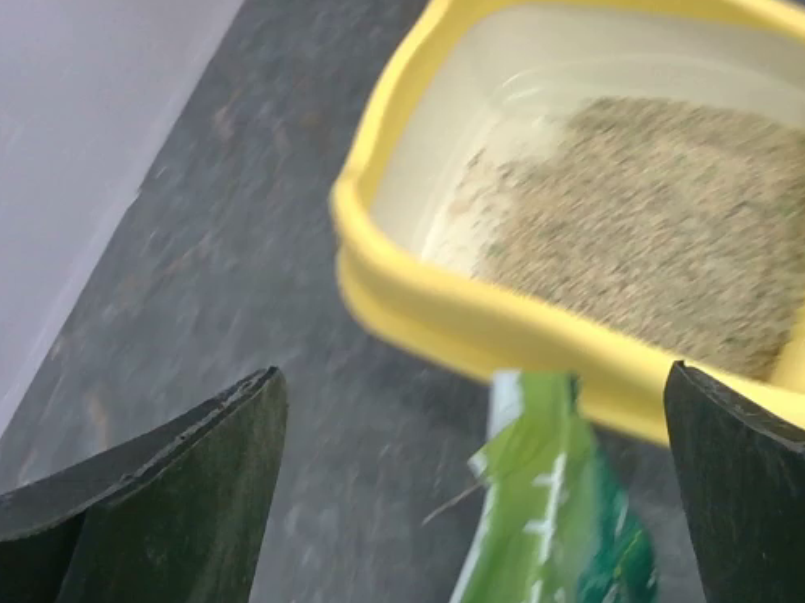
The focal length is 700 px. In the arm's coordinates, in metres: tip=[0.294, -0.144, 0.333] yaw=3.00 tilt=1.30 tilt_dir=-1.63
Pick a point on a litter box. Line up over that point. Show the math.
Litter box: at (552, 29)
Spot straight below the gripper: (592, 494)
Offset right in the image ≈ -0.015 m
Offset up in the image ≈ 0.328 m
Image right, in the arm's axes = (cos(yaw), sin(yaw)) = (cos(3.00), sin(3.00)) = (-0.990, 0.141)
Image up, in the arm's axes = (-sin(yaw), cos(yaw)) = (-0.141, -0.990)
Move = offset right × image right + offset up × image up = -0.015 × (-0.990, 0.141) + 0.328 × (-0.141, -0.990) = (-0.031, -0.327) m
New position = tip + move = (0.294, -0.144) + (-0.031, -0.327) = (0.263, -0.471) m
Distance to move = √((-0.031)² + (-0.327)²) = 0.328 m
Lined up to begin with (within 0.02 m)? 0.328 ≥ 0.02, so no
